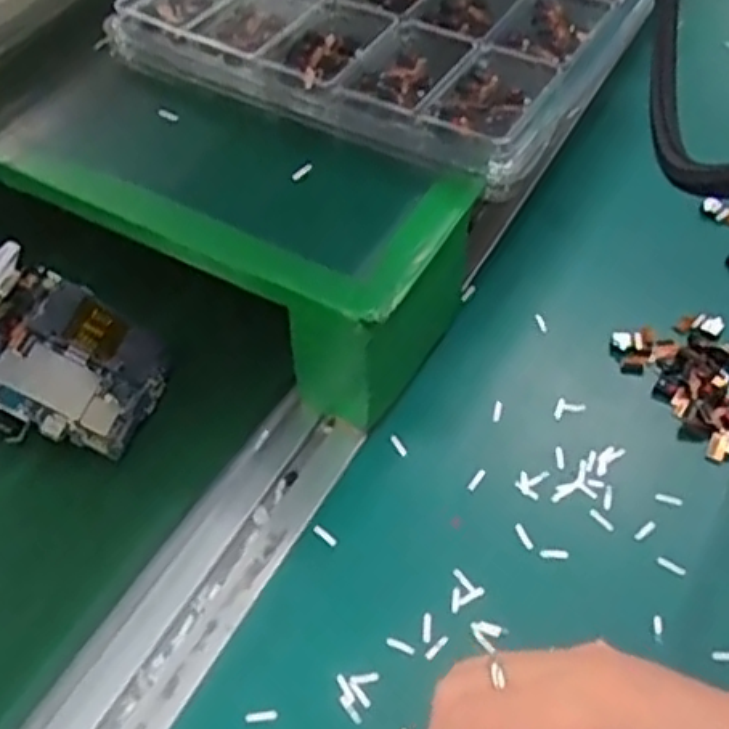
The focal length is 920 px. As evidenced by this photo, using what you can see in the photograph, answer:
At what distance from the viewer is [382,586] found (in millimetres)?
385

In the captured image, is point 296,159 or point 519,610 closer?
point 519,610

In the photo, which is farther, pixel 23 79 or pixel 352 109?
pixel 23 79

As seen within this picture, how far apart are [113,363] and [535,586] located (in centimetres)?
21.0

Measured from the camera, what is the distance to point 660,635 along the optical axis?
37.3 centimetres

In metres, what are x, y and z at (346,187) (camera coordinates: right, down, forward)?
(-0.008, -0.078, 0.404)

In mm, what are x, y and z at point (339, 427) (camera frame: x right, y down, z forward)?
(-12, 30, 440)

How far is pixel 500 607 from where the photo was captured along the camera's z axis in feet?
1.24

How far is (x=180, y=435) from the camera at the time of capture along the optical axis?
0.45 meters

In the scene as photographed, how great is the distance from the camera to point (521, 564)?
15.38 inches

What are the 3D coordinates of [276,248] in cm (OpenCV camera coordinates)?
(-3.7, -4.9, 38.6)

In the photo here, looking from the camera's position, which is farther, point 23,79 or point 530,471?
point 23,79

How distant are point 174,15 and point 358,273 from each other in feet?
0.65

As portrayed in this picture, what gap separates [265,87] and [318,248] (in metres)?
0.10

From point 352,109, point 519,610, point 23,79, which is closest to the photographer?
point 519,610

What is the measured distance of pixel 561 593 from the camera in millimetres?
382

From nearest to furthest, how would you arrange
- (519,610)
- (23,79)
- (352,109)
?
(519,610)
(352,109)
(23,79)

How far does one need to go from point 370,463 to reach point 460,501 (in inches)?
1.72

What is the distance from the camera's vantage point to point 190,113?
0.45 meters

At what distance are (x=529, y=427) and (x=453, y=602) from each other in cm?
9.5

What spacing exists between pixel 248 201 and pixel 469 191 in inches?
3.85

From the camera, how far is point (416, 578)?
0.39 meters

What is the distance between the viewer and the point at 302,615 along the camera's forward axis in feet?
1.23
